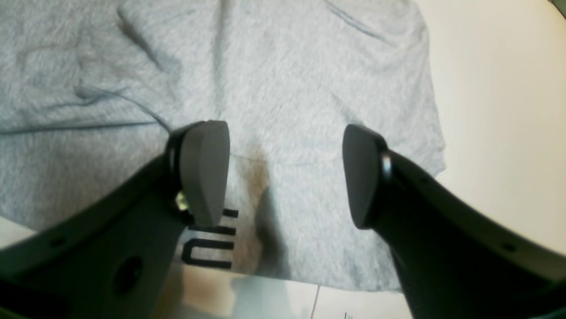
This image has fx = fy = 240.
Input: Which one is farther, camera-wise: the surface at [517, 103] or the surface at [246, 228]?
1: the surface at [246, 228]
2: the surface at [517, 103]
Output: 2
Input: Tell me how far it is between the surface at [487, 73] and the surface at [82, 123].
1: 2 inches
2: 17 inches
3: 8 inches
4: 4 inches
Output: 2
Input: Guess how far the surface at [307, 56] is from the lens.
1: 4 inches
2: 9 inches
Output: 2
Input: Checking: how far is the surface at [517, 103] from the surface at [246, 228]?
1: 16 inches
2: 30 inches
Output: 1
